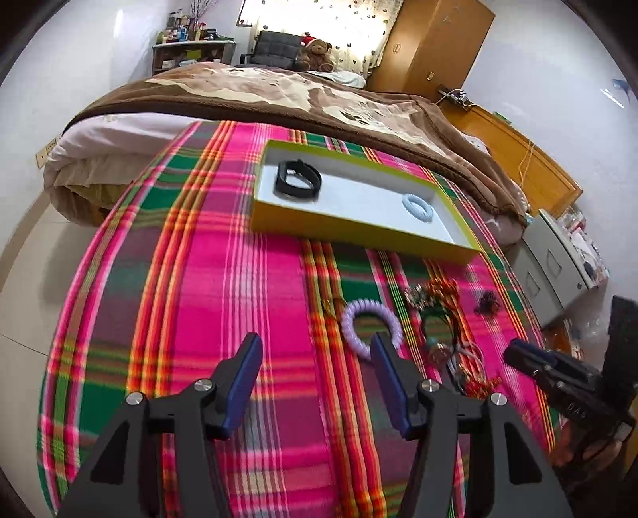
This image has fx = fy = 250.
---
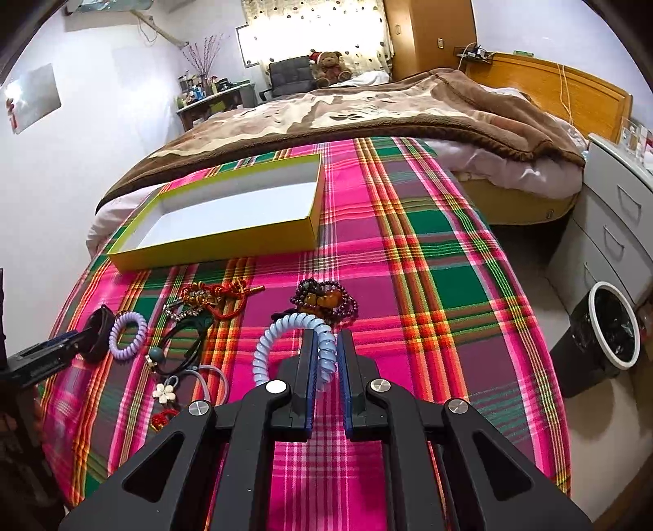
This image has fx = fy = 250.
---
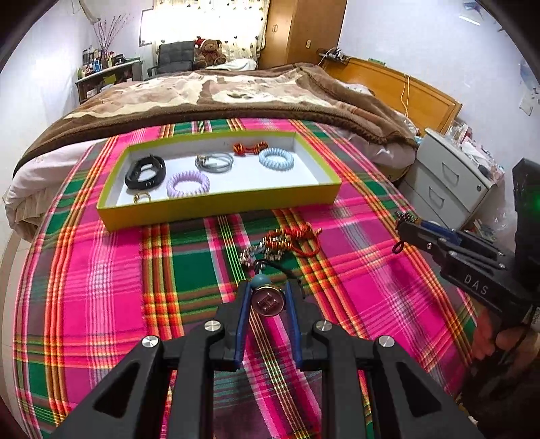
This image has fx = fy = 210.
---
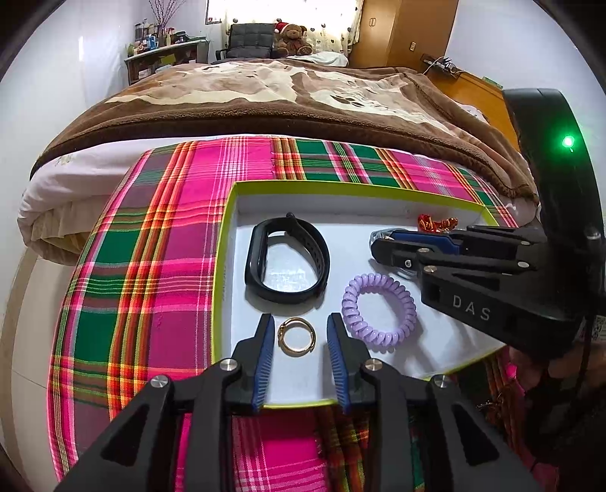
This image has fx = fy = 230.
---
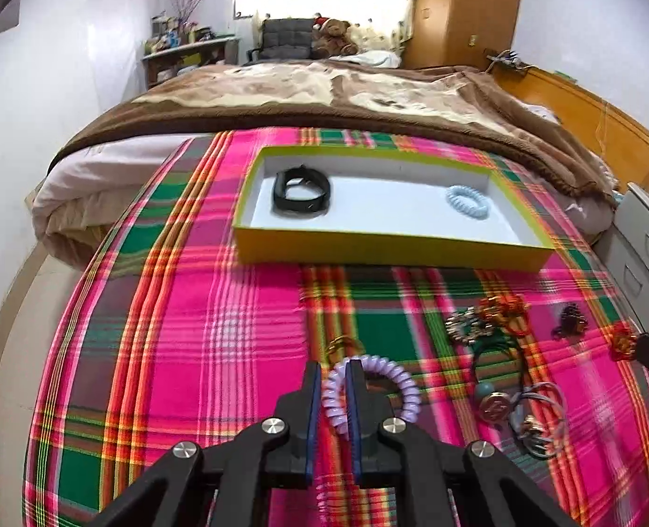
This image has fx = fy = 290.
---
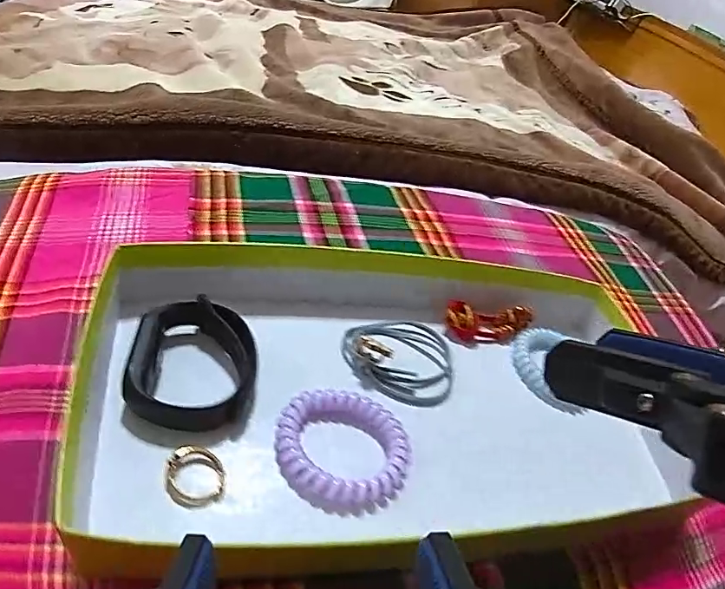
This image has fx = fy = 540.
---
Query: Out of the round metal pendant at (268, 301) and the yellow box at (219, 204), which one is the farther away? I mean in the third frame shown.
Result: The yellow box.
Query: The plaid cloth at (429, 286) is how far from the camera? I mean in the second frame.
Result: 172 mm.
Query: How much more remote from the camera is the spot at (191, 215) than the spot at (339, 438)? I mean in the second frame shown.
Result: 202 mm.
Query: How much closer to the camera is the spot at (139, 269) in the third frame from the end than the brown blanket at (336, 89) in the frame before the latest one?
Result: 845 mm.
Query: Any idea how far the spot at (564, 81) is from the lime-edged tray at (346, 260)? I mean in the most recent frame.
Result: 1359 mm.
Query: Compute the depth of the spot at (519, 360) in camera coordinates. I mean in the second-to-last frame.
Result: 165 mm.
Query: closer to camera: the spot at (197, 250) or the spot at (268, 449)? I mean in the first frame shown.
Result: The spot at (268, 449).
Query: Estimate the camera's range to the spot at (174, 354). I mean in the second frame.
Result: 165 mm.
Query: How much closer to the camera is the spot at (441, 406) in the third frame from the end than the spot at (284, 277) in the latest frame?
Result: 211 mm.
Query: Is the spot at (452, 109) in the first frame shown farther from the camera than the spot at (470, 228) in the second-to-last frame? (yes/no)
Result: Yes.
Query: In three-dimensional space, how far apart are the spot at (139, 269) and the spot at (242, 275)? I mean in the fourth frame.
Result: 82 mm.
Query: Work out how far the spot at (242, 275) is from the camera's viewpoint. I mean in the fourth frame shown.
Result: 155 mm.
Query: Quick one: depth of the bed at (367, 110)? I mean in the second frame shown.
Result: 871 mm.
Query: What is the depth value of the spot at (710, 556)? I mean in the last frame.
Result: 210 mm.
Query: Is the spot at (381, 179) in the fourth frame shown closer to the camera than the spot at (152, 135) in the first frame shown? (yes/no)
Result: Yes.
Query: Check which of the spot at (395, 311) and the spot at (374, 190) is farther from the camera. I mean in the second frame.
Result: The spot at (374, 190).
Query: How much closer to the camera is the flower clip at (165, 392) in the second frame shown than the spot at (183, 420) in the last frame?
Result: 61 mm.
